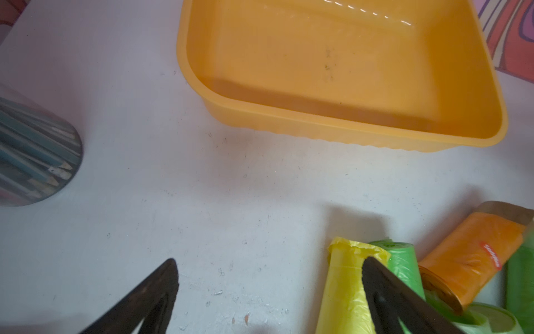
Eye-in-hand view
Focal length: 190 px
L/R of the orange roll seen at (x=459, y=267) w.r.t. gripper:
Right
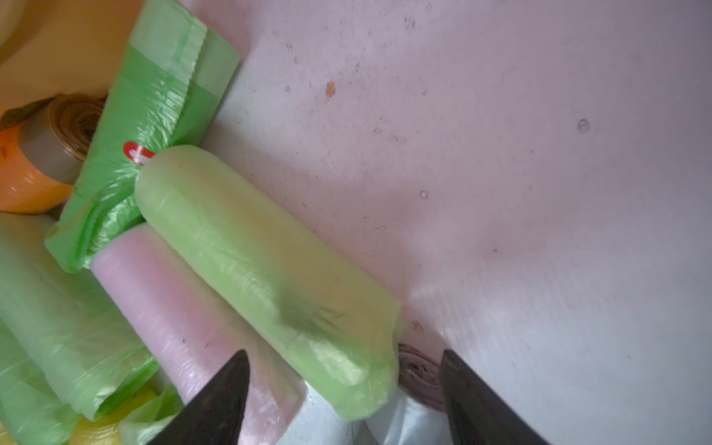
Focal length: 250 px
L/R of the pink plastic roll seen at (x=189, y=326) w.r.t. gripper:
Left
